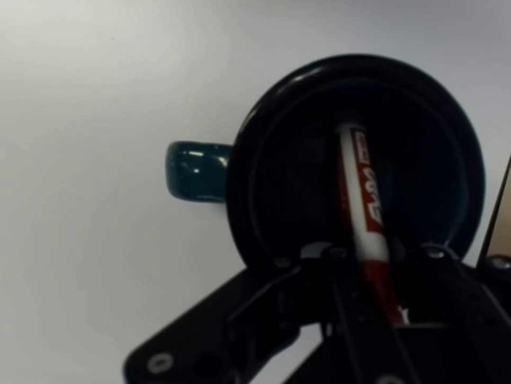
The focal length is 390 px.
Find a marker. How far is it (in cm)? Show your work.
Location: (355, 182)
Edges: (351, 228), (382, 222)
Apparent size = sqrt((382 - 351)^2 + (228 - 222)^2) = 32 px
Actual size ≈ 1.2 cm
Depth = focal length * actual size / apparent size = 390 * 1.2 / 32 = 14.6 cm
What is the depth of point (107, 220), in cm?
23.4
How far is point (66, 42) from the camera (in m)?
0.221
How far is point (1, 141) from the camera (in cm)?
22.4
